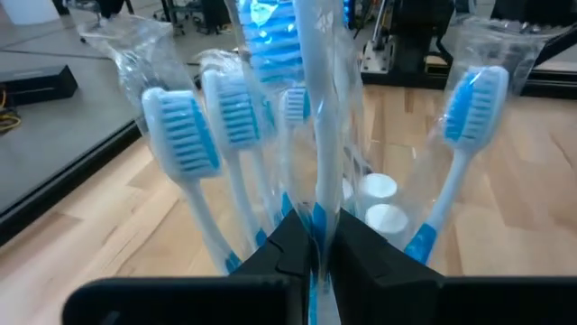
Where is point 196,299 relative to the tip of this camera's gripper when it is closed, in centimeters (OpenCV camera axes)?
(-2.2, -0.3, -7.4)

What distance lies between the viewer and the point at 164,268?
283 mm

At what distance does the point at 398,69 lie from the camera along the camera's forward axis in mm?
537

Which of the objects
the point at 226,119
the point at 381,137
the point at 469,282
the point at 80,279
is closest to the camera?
the point at 469,282

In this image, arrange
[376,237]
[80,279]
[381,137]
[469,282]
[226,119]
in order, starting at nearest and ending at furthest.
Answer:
[469,282] < [376,237] < [226,119] < [80,279] < [381,137]

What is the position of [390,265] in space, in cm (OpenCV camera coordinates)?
(2.1, 2.1, 6.2)

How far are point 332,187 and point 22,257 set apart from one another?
361mm

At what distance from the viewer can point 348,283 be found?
0.247 feet

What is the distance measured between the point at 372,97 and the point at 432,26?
0.148m

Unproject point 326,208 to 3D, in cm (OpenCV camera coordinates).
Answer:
(1.1, 1.3, 8.8)

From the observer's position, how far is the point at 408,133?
44.9cm

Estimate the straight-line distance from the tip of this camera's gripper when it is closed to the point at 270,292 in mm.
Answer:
75

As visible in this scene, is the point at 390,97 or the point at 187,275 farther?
the point at 390,97

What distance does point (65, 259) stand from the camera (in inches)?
11.52

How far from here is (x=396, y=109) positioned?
0.512 meters

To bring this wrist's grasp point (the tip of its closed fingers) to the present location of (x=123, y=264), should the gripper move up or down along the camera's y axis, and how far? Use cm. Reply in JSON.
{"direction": "down", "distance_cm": 7.9}

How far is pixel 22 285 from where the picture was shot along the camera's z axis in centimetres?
26.7

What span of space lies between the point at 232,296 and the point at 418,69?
0.580m

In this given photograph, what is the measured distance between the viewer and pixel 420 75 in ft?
1.758

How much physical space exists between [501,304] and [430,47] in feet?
1.793

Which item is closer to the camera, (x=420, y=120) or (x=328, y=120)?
(x=328, y=120)

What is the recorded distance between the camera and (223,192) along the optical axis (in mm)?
370

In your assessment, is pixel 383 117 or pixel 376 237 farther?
pixel 383 117

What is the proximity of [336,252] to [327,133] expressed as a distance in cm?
3.4

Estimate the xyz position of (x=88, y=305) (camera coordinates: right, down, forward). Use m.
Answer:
(-0.025, 0.017, 0.036)

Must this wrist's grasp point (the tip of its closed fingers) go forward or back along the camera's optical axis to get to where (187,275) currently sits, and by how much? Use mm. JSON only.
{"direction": "forward", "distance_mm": 166}

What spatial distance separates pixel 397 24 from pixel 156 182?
447 millimetres
